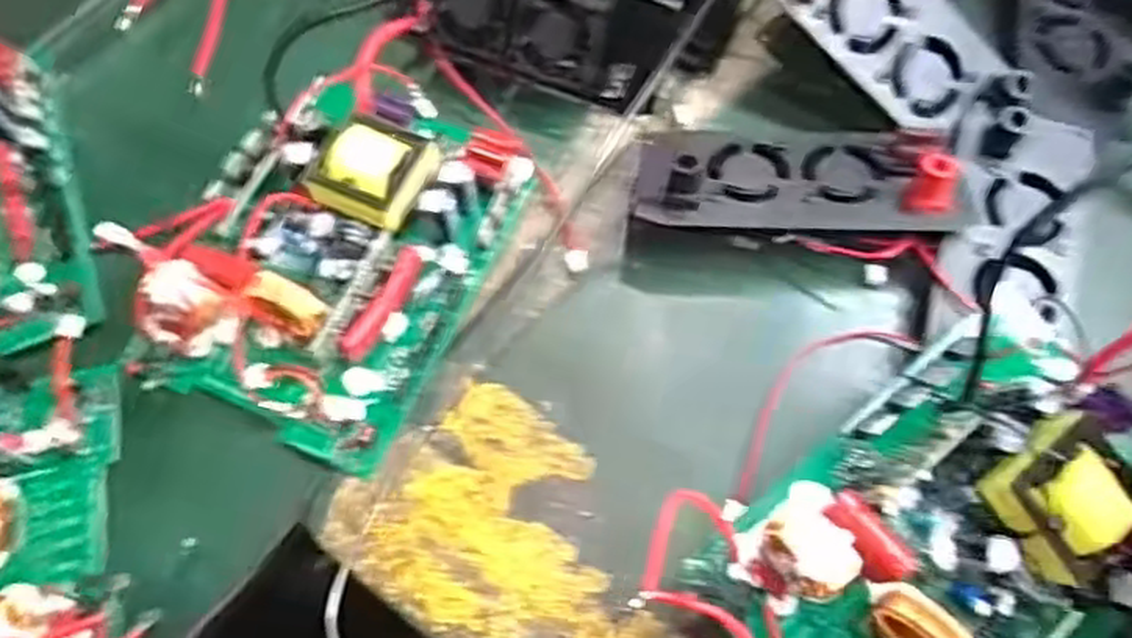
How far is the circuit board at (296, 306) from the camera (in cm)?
38.4
